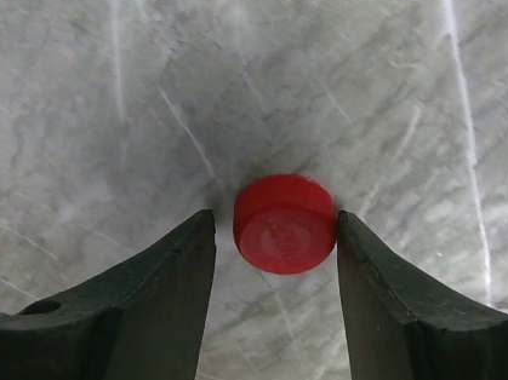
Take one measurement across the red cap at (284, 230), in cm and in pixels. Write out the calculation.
Actual size ≈ 3.2 cm
Edges: (284, 174), (284, 275)
Apparent size = 275 − 174 = 101 px
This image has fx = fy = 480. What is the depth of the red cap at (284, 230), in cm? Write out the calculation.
Depth = focal length × actual size ÷ apparent size = 480 × 3.2 ÷ 101 = 15.2 cm
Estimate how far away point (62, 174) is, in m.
0.14
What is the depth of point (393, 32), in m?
0.12
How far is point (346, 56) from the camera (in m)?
0.12
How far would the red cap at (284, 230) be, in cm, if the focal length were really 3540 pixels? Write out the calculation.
Depth = focal length × actual size ÷ apparent size = 3540 × 3.2 ÷ 101 = 112.2 cm
